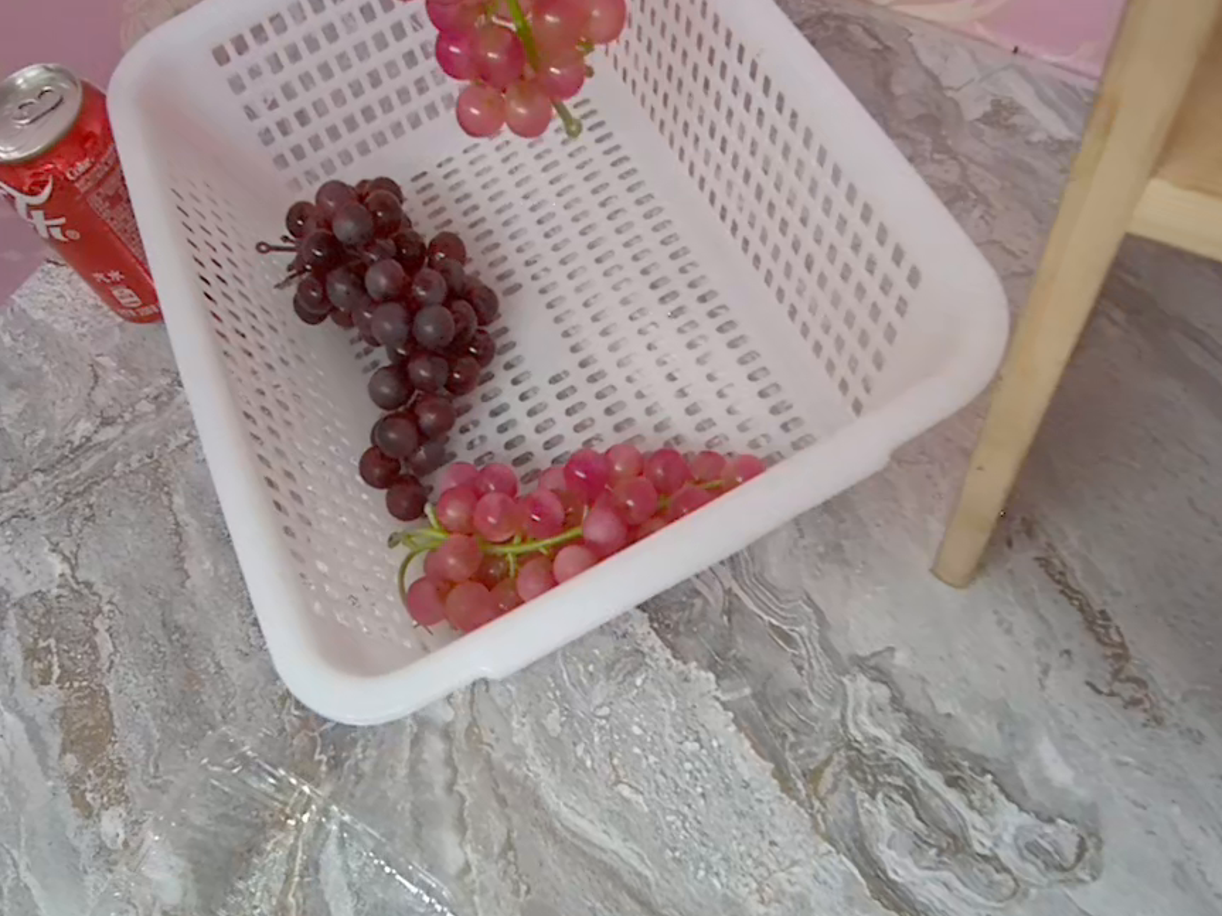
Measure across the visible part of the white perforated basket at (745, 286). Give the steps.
Real span ≈ 26.5 cm
Edges: (196, 422), (833, 74)
Span in the image = √((833 - 196)² + (422 - 74)²) = 726 px
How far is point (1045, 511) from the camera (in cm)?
38.5
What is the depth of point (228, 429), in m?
0.349
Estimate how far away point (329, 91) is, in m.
0.487
